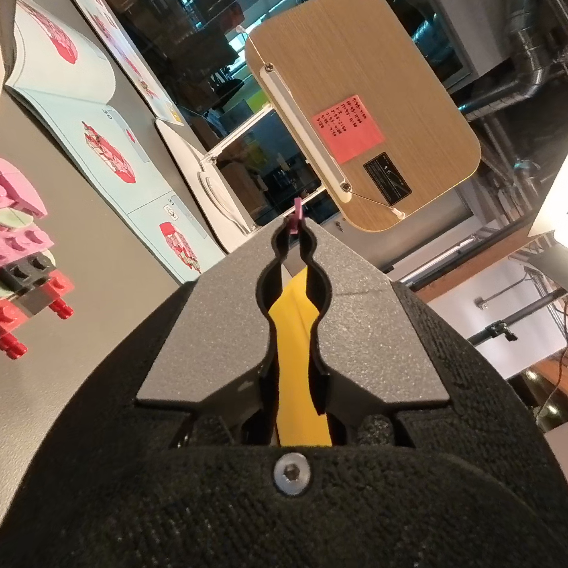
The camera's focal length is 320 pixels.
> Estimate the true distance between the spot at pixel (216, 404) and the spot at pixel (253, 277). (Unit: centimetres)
4.0 centimetres
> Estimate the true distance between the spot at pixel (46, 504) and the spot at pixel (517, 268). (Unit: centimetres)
578.8 centimetres
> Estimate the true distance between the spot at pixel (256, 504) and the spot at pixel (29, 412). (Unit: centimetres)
11.2 centimetres
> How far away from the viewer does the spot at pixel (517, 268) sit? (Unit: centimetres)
464.9 centimetres
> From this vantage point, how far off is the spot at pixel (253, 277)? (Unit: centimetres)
9.9 centimetres
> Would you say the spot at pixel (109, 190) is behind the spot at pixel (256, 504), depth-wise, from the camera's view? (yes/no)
yes
